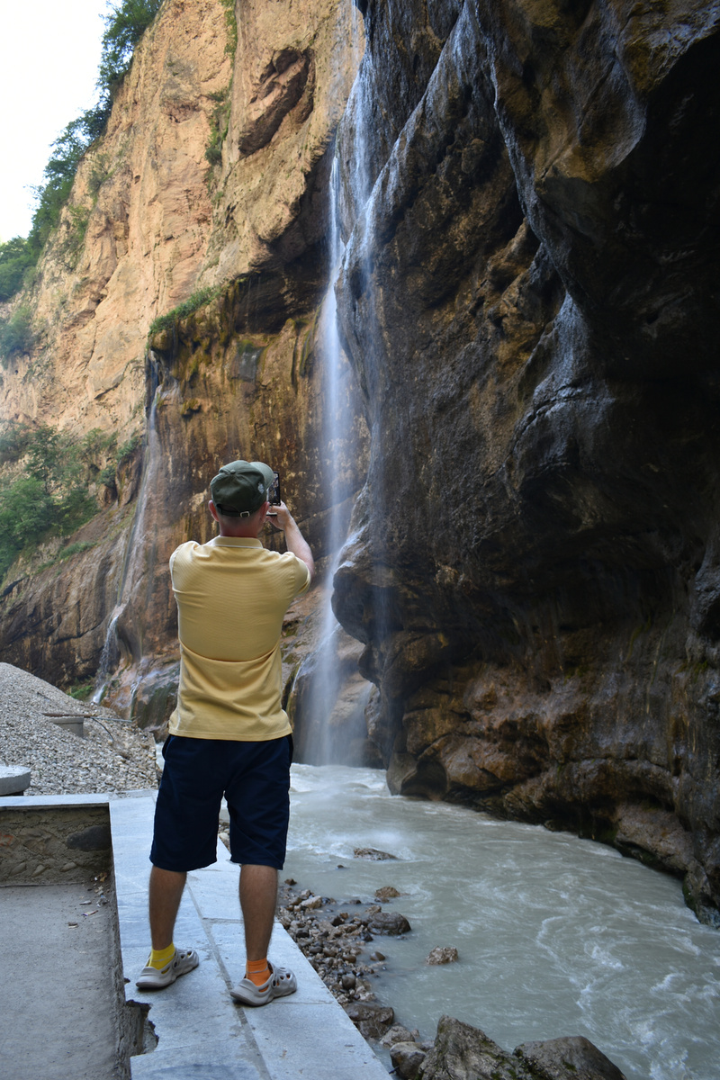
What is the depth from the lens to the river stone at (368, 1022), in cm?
320.3
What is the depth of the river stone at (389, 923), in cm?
446.1
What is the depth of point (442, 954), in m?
3.957
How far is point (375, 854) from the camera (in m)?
6.348
